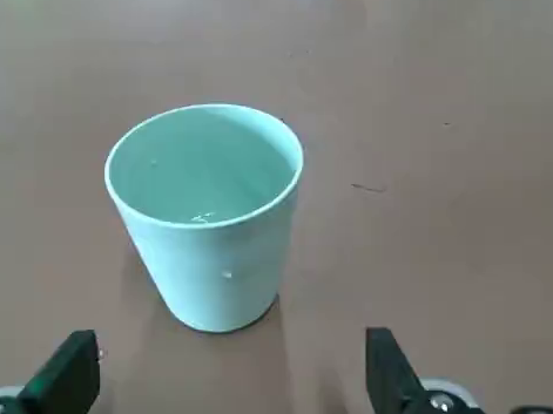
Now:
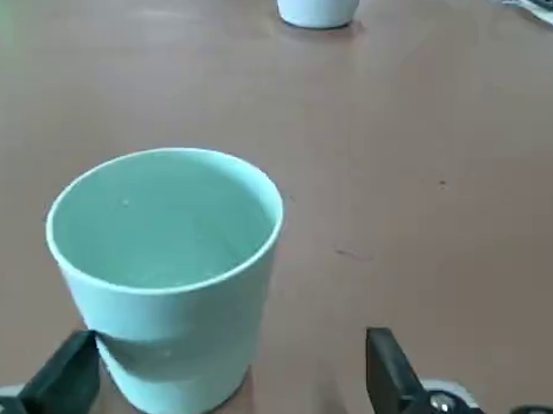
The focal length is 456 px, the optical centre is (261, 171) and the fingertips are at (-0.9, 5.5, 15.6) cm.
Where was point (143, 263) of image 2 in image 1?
[179, 205]
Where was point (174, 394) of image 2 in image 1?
[217, 309]
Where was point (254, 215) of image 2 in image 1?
[274, 162]
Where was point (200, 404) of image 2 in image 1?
[235, 321]
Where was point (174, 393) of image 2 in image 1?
[217, 308]
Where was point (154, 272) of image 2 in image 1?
[188, 212]
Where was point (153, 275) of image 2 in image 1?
[187, 214]
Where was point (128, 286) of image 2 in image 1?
[171, 222]
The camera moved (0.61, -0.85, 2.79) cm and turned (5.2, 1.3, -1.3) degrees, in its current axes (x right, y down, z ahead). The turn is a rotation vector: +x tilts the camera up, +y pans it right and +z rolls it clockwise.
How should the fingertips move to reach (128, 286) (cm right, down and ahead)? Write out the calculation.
Match in image 1: (171, 222)
Lens distortion: small
Without the rotation = (171, 222) rotated by (-5.2, -1.3, 1.3) degrees = (157, 263)
Parallax in x = 157 - 128 = 29 px
Pixels from centre = 157 - 261 = -104 px
Depth = (focal length × move right - pixels from centre × move ahead) / parallax = (456 × 0.61 - (-104) × 2.79) / 29 = (278.16 - (-290.16)) / 29 = 568.32 / 29 = 19.6 cm
Right of the camera = (x - centre x) × depth / focal length = (128 - 261) × 19.6 / 456 = -5.7 cm
Down from the camera = (y - centre y) × depth / focal length = (286 - 171) × 19.6 / 456 = 4.9 cm
Offset = (right, down, depth) - fingertips = (-5.7, 4.9, 19.6) - (-0.9, 5.5, 15.6) = (-4.8, -0.6, 4.0) cm
Between the fingers? no
